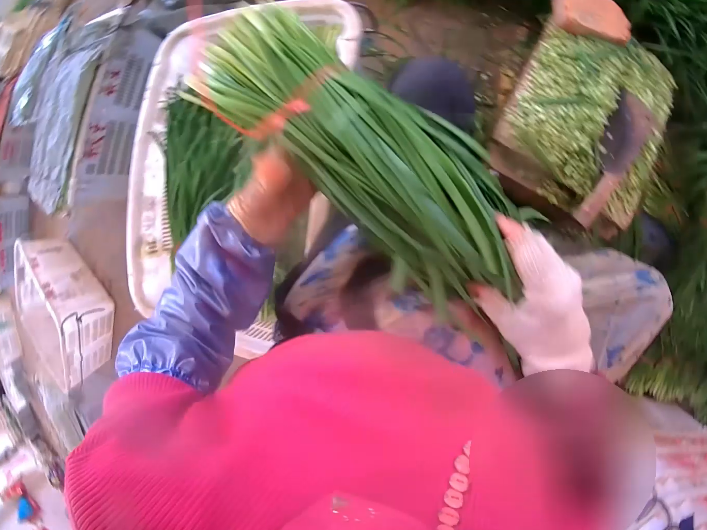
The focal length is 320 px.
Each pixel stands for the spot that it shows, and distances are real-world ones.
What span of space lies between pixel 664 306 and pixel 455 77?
27.84 inches

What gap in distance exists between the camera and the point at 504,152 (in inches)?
19.62

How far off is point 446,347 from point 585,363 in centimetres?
13.3

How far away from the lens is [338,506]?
0.399ft

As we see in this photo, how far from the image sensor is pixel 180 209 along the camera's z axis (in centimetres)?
63.2

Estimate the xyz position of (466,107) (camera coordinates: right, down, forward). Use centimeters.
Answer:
(27.6, -40.0, 69.4)

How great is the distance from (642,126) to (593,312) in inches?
15.43

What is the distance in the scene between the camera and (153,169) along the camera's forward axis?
0.597 m

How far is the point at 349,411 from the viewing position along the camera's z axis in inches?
7.36

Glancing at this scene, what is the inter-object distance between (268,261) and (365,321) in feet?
0.370

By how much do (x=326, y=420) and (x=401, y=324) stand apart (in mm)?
130

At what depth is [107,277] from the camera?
99.2cm

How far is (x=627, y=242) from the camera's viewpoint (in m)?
0.572

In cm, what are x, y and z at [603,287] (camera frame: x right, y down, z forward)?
(34.3, 3.2, 33.8)

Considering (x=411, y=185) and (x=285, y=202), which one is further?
(x=285, y=202)

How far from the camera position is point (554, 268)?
21.5cm

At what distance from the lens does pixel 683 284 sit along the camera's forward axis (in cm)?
52.2

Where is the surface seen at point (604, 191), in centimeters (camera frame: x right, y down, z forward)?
(43.2, -13.1, 41.4)

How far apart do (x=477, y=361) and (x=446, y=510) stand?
0.155 meters
